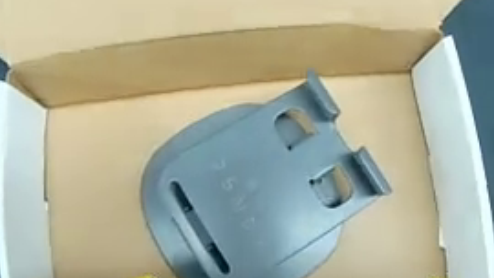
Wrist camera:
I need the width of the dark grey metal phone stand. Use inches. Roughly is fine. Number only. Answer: 4
